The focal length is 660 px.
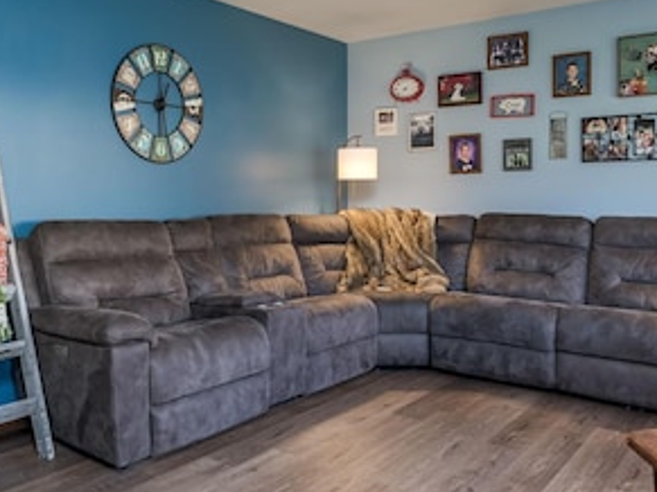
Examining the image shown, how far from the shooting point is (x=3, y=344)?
277 cm

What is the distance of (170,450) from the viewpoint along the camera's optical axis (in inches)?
112

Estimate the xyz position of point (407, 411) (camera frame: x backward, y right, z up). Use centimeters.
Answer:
(-350, 39, -84)

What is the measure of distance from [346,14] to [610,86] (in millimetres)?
1826

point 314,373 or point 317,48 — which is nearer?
point 314,373

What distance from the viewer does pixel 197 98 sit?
4143 mm

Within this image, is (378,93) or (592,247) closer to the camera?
(592,247)

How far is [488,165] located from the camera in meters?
4.93

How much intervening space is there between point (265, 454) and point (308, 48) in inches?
130

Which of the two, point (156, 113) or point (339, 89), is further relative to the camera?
point (339, 89)

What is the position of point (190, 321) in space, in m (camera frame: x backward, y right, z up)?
(-3.48, -0.74, -0.39)

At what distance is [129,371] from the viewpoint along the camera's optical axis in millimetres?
2655

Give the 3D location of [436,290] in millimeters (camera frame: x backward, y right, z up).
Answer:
(-4464, 697, -277)

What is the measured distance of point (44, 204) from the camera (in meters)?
3.29

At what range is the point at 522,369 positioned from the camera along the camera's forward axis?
12.8 ft

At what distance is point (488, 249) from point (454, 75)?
1.38m

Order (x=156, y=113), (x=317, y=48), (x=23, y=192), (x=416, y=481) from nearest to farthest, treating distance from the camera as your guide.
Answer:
(x=416, y=481) < (x=23, y=192) < (x=156, y=113) < (x=317, y=48)

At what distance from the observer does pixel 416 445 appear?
3.03m

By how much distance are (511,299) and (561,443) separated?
4.00 feet

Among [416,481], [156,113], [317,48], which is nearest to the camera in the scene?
[416,481]

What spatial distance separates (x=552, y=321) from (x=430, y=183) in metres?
1.70

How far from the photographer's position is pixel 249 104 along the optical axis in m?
4.57

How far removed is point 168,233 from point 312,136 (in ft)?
6.10
